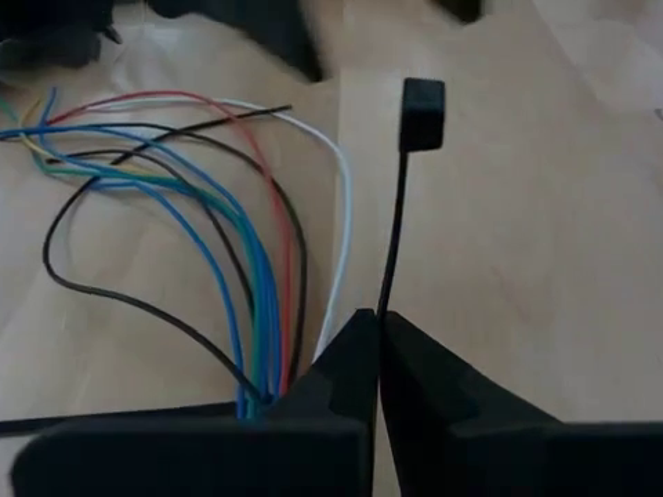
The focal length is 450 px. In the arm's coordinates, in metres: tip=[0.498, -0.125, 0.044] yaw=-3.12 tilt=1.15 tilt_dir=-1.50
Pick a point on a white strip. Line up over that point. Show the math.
White strip: at (348, 218)
Spot straight below the gripper: (384, 399)
Error right in the image ≈ -0.009 m
Error up in the image ≈ 0.078 m
Image right, in the arm's axes = (cos(yaw), sin(yaw)) = (cos(-3.12), sin(-3.12)) = (-1.000, -0.022)
Image up, in the arm's axes = (-sin(yaw), cos(yaw)) = (0.022, -1.000)
Move = error right × image right + error up × image up = -0.009 × (-1.000, -0.022) + 0.078 × (0.022, -1.000) = (0.011, -0.078) m
New position = tip + move = (0.498, -0.125) + (0.011, -0.078) = (0.509, -0.203) m
Distance to move = √(0.011² + (-0.078)²) = 0.079 m
Already lined up (within 0.02 m)? 0.079 ≥ 0.02, so no
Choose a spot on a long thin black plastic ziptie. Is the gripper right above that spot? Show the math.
Long thin black plastic ziptie: at (20, 427)
Spot straight below the gripper: (384, 399)
Error right in the image ≈ -0.118 m
Error up in the image ≈ -0.002 m
Image right, in the arm's axes = (cos(yaw), sin(yaw)) = (cos(-3.12), sin(-3.12)) = (-1.000, -0.022)
Image up, in the arm's axes = (-sin(yaw), cos(yaw)) = (0.022, -1.000)
Move = error right × image right + error up × image up = -0.118 × (-1.000, -0.022) + (-0.002) × (0.022, -1.000) = (0.118, 0.005) m
New position = tip + move = (0.498, -0.125) + (0.118, 0.005) = (0.616, -0.120) m
Distance to move = √(0.118² + 0.005²) = 0.118 m
Lined up (within 0.02 m)? 0.118 ≥ 0.02, so no
